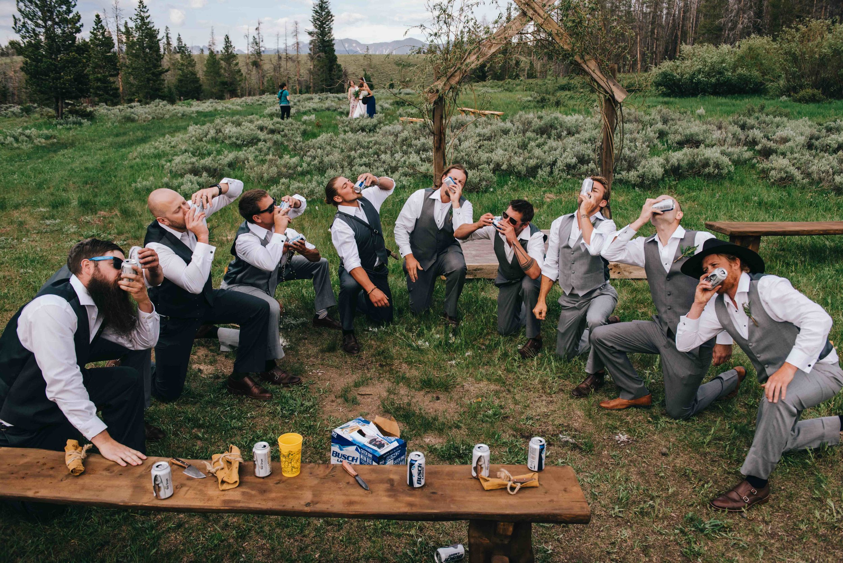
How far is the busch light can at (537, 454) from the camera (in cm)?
324.0
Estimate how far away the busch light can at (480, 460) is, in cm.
317.8
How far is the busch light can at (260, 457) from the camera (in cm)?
322.9
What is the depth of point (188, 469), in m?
3.27
